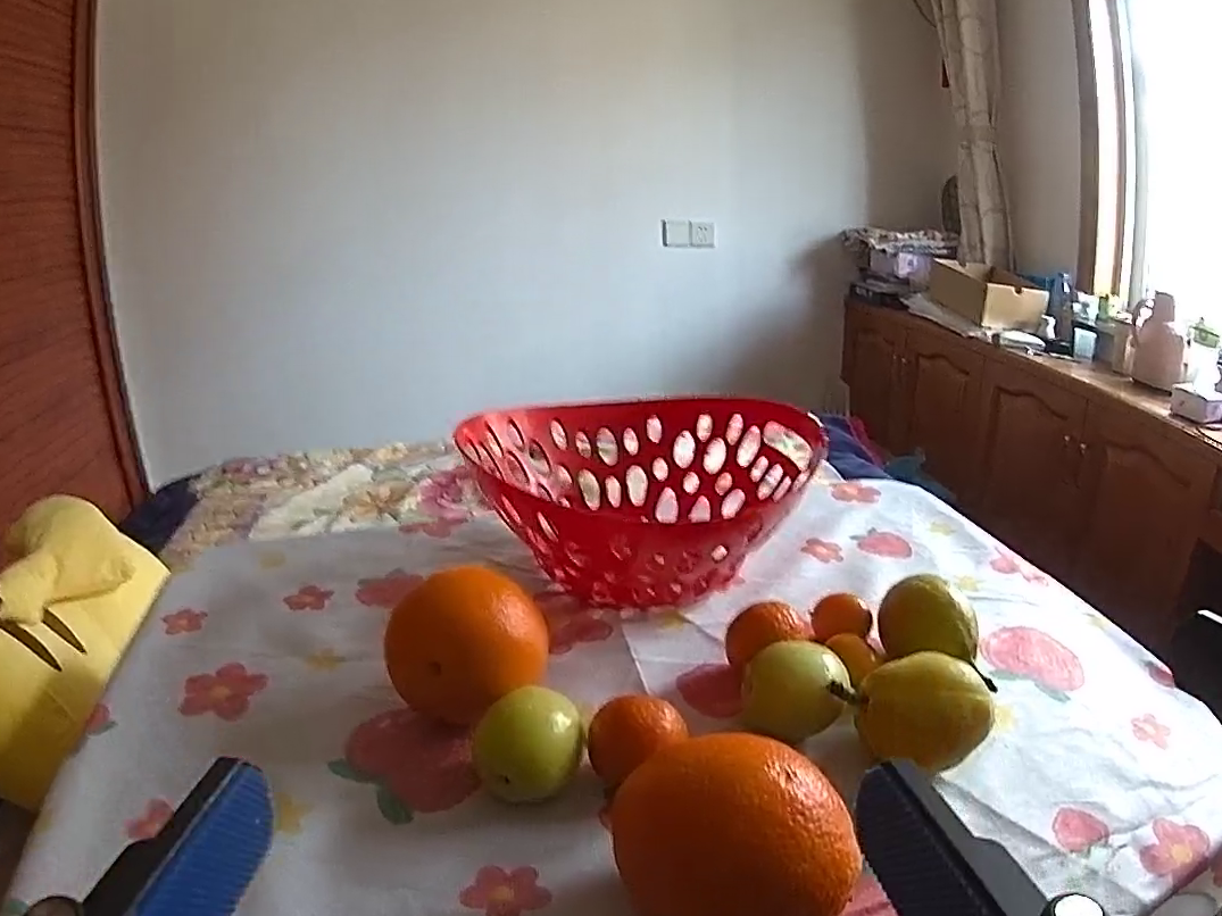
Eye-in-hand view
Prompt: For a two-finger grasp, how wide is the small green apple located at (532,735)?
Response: 4.8 centimeters

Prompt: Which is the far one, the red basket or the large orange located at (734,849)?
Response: the red basket

